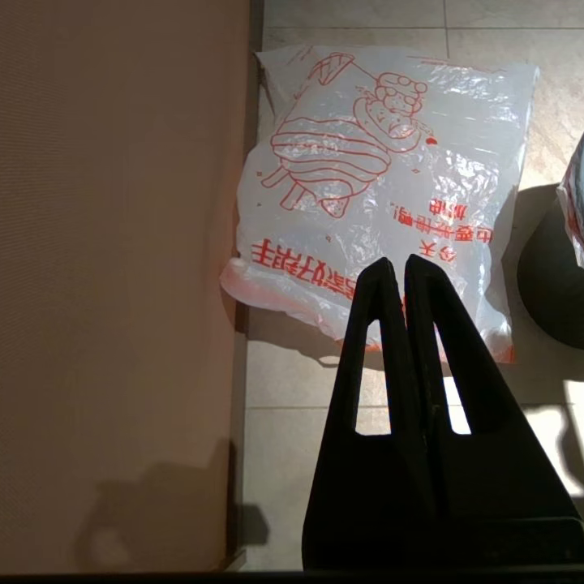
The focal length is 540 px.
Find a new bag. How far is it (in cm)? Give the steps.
Location: (378, 178)
Edges: (241, 180), (513, 212)
Size in pixels = sqrt((513 - 241)^2 + (212 - 180)^2) = 274 px
Real size: about 37.0 cm
Depth = focal length * real size / size in pixels = 540 * 37.0 / 274 = 72.9 cm
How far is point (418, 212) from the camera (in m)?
0.70
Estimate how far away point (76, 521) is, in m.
0.30
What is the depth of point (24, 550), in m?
0.25
